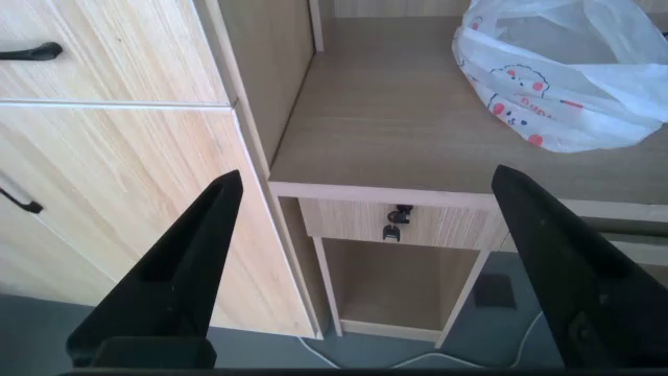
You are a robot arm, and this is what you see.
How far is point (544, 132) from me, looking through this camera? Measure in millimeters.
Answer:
About 412 millimeters.
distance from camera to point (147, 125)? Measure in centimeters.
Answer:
Maybe 37.9 centimeters.
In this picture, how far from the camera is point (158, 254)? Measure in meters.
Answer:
About 0.089 meters.
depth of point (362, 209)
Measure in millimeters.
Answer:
457 millimeters or so.
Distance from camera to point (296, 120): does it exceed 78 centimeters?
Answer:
no
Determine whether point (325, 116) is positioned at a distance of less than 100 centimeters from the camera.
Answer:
yes
